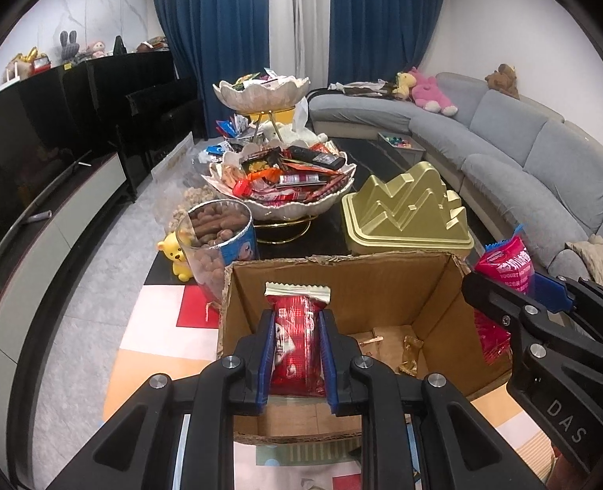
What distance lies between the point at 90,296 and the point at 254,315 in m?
1.102

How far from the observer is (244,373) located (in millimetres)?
73

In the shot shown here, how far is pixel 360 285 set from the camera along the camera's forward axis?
0.239m

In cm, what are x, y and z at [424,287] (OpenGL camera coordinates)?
(14.5, -4.8, -25.5)

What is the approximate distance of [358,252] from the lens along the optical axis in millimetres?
311

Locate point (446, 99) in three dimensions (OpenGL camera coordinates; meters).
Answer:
(1.302, 1.317, -1.588)

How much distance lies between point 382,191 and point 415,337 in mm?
206

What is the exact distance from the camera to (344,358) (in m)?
0.080

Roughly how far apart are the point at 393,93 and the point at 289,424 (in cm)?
238.2

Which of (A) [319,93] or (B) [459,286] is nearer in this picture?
(B) [459,286]

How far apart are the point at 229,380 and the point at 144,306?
369 mm

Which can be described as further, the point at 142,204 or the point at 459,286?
the point at 142,204

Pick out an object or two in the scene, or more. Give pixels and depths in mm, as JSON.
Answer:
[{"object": "gold mountain-shaped tin", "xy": [406, 215], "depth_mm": 298}, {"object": "open cardboard box", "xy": [339, 278], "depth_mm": 229}, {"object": "cream top seal", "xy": [298, 292], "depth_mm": 120}]

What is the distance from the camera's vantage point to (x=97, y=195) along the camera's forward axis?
98.1cm

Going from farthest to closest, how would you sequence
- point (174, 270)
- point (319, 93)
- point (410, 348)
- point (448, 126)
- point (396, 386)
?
point (319, 93)
point (448, 126)
point (174, 270)
point (410, 348)
point (396, 386)

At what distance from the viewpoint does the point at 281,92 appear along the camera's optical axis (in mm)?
367

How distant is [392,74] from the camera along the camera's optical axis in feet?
6.360

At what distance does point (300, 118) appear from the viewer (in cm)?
64.0
